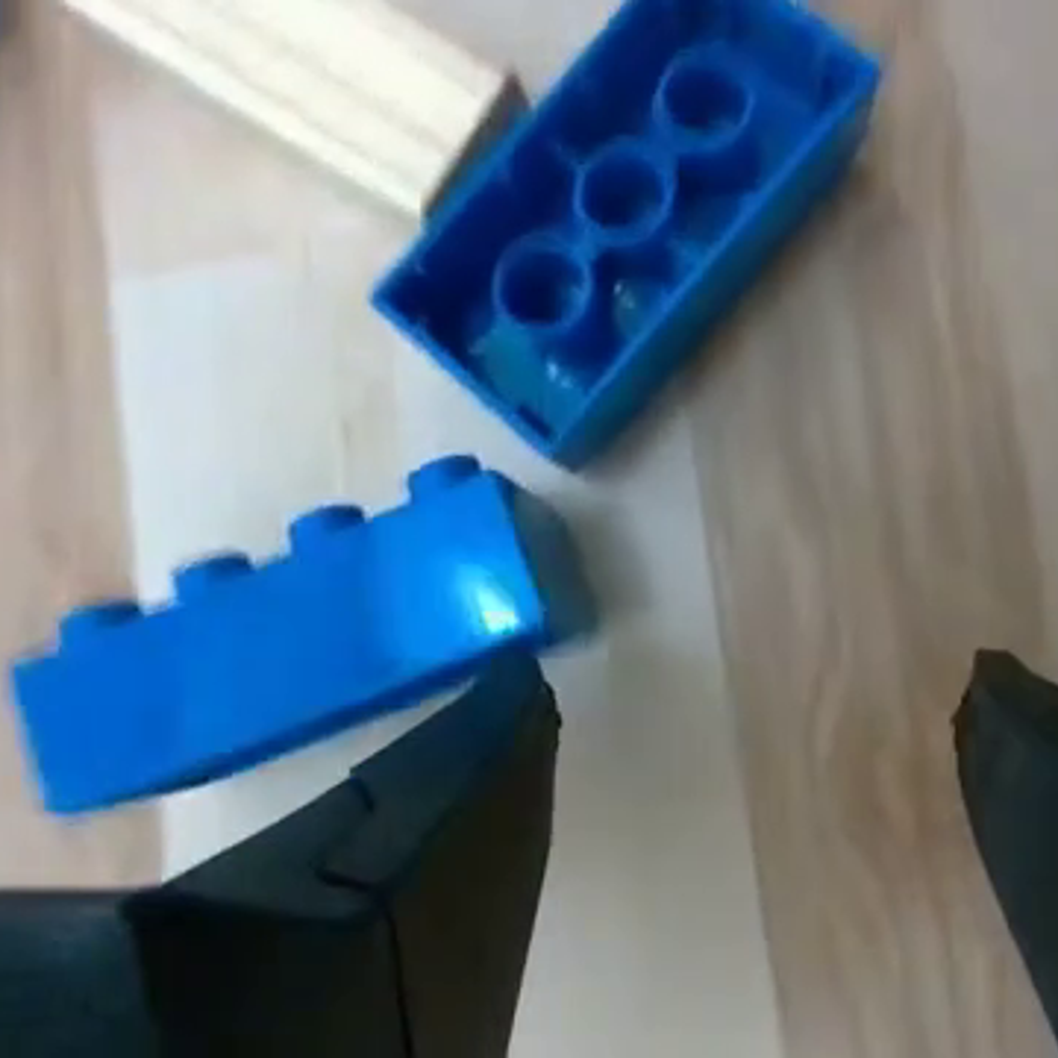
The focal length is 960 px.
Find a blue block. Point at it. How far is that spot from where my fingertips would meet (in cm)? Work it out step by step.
Where the fingertips would meet: at (752, 704), depth ≈ 11.0 cm
Blue block: at (307, 642), depth ≈ 10.9 cm
Ahead = object depth - fingertip depth = 10.9 - 11.0 = -0.1 cm
Right of the fingertips ≈ -5.1 cm
Down from the fingertips ≈ -0.7 cm
Total distance = √(ahead² + right² + down²) = √((-0.1)² + (-5.1)² + (-0.7)²) = 5.1 cm
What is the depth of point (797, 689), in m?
0.135
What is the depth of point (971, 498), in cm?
13.5
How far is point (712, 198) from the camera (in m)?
0.121
